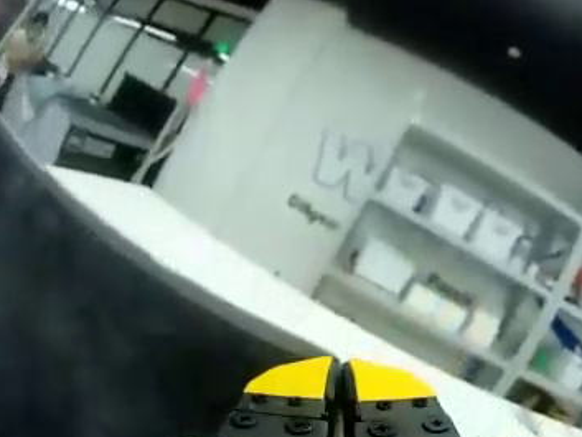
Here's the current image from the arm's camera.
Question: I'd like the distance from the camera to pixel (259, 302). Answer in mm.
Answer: ~854 millimeters

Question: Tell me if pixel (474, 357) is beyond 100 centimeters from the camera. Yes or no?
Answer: yes

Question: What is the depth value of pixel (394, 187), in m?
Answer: ~2.244 meters

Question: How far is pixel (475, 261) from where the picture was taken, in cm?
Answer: ~250.8 centimeters

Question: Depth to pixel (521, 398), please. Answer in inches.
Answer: ~81.0 inches

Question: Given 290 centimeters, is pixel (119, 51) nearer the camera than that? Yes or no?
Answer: no

